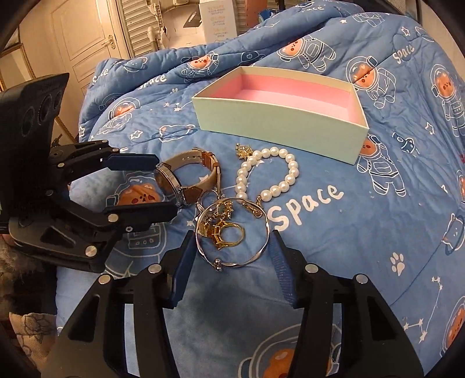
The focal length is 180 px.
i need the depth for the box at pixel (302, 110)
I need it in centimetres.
14.7cm
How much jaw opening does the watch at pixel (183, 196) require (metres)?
0.058m
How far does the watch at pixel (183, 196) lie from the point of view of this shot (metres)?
0.142m
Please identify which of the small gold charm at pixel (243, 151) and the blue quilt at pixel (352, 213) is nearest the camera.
the blue quilt
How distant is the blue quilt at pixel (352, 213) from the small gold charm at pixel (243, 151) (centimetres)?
12.4cm
